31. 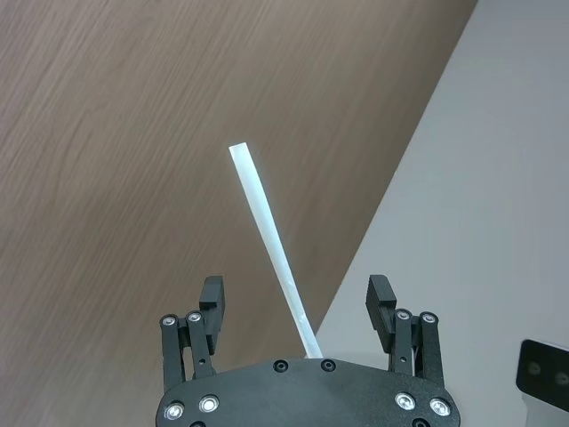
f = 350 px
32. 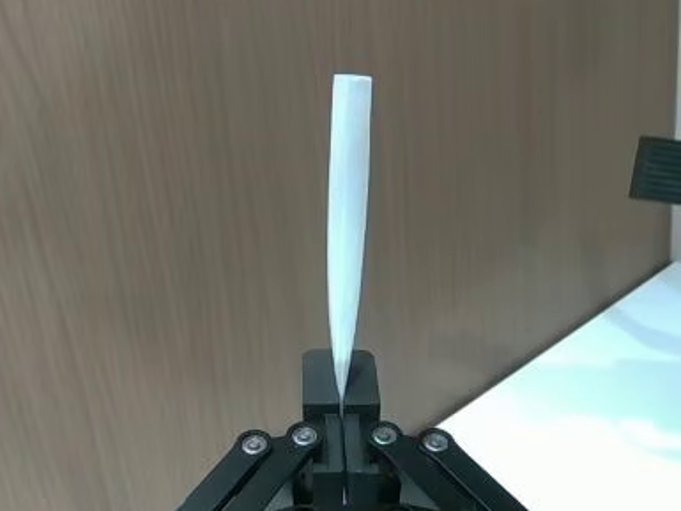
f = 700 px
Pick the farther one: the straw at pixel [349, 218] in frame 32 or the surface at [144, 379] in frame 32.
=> surface at [144, 379] in frame 32
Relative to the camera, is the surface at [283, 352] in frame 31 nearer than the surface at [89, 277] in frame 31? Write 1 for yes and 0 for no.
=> 0
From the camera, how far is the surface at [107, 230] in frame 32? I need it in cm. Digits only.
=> 34.4
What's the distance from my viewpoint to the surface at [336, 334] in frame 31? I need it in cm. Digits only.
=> 78.5
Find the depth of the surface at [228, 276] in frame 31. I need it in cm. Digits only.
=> 49.1
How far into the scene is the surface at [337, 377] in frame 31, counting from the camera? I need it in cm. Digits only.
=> 13.2
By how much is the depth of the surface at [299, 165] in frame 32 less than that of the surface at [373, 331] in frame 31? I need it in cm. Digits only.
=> 32.8
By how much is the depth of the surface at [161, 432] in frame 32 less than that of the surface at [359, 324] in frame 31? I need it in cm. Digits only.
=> 37.3
